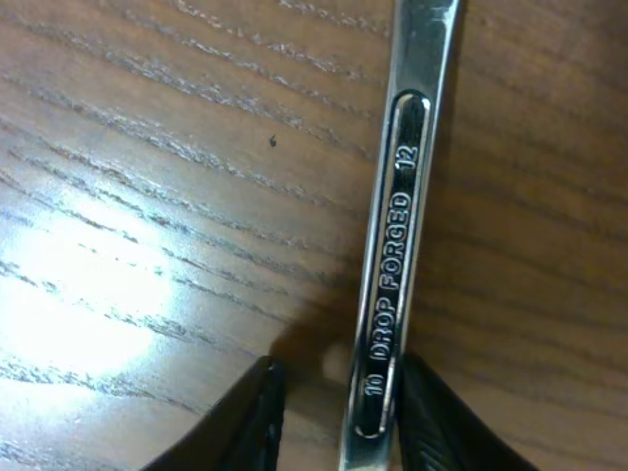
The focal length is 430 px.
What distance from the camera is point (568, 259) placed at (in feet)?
0.29

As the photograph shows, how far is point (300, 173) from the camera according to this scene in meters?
0.09

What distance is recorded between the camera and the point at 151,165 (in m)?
0.09

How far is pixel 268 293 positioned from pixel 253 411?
0.03m

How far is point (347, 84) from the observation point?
82mm

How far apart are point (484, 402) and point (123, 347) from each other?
8.5 centimetres

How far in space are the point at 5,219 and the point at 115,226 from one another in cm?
2.4

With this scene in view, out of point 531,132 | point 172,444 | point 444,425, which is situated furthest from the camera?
point 172,444

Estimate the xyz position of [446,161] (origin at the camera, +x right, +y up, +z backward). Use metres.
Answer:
(0.027, 0.015, -0.084)

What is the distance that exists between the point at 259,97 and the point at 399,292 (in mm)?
49

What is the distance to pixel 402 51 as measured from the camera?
0.08 meters

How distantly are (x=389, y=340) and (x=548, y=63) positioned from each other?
0.06 metres

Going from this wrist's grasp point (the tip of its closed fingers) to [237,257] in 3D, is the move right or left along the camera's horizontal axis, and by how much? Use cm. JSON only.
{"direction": "left", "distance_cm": 2.0}

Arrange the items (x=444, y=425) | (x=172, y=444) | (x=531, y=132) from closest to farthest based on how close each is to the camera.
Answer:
(x=444, y=425) < (x=531, y=132) < (x=172, y=444)

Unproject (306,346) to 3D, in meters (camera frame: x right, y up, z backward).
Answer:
(-0.002, -0.025, -0.097)

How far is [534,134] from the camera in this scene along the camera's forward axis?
82 millimetres

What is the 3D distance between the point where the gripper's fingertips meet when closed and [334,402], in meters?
0.007

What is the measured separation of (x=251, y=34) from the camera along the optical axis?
80 mm

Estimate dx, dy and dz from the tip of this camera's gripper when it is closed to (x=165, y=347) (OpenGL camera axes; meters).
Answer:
(-0.038, 0.009, -0.004)

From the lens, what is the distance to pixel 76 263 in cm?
9.4

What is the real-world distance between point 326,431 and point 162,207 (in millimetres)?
65

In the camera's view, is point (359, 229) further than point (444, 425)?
Yes

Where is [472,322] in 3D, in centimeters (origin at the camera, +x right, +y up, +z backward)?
(3.5, -1.9, -9.3)

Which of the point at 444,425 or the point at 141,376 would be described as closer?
the point at 444,425

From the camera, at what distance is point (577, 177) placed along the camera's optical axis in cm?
8.4
